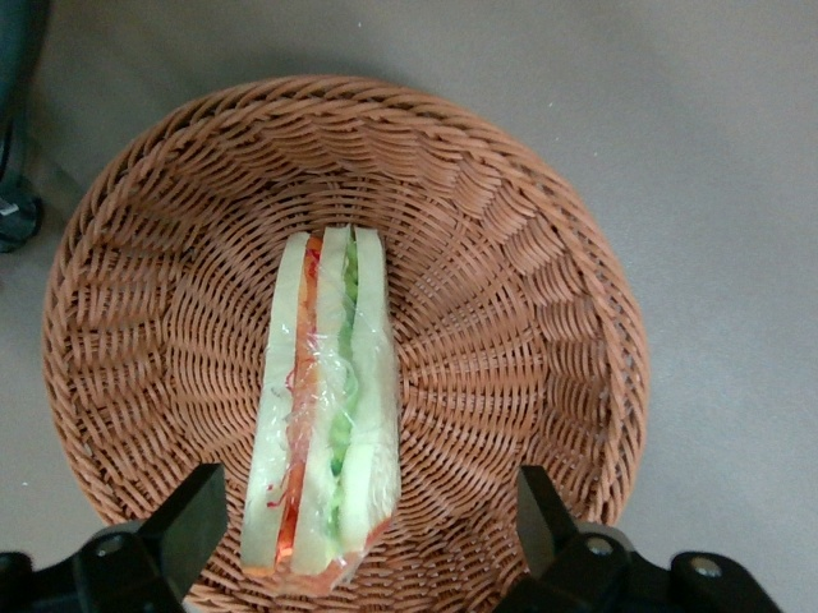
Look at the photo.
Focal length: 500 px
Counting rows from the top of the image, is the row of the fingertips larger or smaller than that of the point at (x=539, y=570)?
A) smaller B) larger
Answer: A) smaller
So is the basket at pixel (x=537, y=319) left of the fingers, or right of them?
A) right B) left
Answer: A) right
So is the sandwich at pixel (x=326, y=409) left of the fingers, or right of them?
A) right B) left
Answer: B) left
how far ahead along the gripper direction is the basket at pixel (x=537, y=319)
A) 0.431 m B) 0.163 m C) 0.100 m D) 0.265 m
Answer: C) 0.100 m
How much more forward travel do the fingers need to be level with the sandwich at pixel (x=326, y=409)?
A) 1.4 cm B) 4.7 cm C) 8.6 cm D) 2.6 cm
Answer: D) 2.6 cm
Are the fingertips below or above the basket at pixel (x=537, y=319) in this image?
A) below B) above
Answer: A) below
